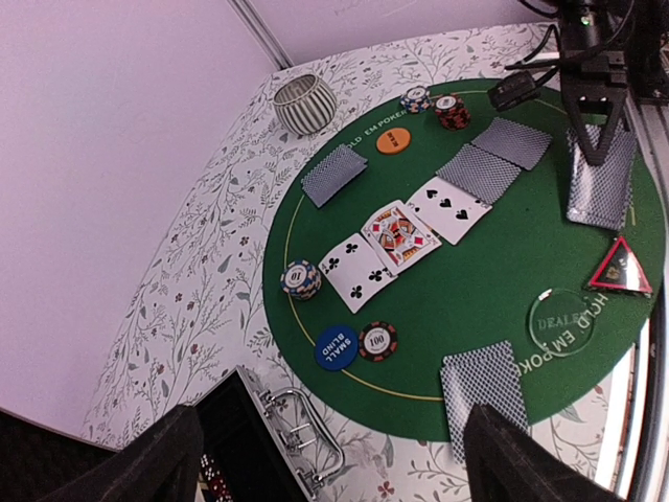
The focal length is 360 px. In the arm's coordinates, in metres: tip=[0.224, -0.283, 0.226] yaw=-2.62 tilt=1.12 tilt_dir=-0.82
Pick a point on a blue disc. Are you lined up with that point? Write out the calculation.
Blue disc: pixel (336, 350)
Where the gripper would land if lowered vertically: (446, 448)
Error right in the picture ≈ -0.097 m
Error up in the picture ≈ 0.106 m
Picture right, in the arm's axes = (cos(yaw), sin(yaw)) = (cos(-2.62), sin(-2.62)) = (-0.867, -0.498)
Picture up, in the arm's axes = (-sin(yaw), cos(yaw)) = (0.498, -0.867)
Move = error right * picture right + error up * picture up = -0.097 * (-0.867, -0.498) + 0.106 * (0.498, -0.867) = (0.137, -0.044) m
Target = tip + move = (0.224, -0.283) + (0.137, -0.044) = (0.361, -0.327) m
Length of the move = sqrt(0.137^2 + (-0.044)^2) = 0.144 m
Lined up (within 0.02 m)? 0.144 >= 0.02, so no
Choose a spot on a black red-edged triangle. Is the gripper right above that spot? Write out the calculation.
Black red-edged triangle: pixel (621, 272)
Where the gripper would land if lowered vertically: (446, 448)
Error right in the picture ≈ 0.184 m
Error up in the picture ≈ 0.109 m
Picture right, in the arm's axes = (cos(yaw), sin(yaw)) = (cos(-2.62), sin(-2.62)) = (-0.867, -0.498)
Picture up, in the arm's axes = (-sin(yaw), cos(yaw)) = (0.498, -0.867)
Move = error right * picture right + error up * picture up = 0.184 * (-0.867, -0.498) + 0.109 * (0.498, -0.867) = (-0.105, -0.186) m
Target = tip + move = (0.224, -0.283) + (-0.105, -0.186) = (0.119, -0.469) m
Length of the move = sqrt((-0.105)^2 + (-0.186)^2) = 0.214 m
Lined up (within 0.02 m)? 0.214 >= 0.02, so no
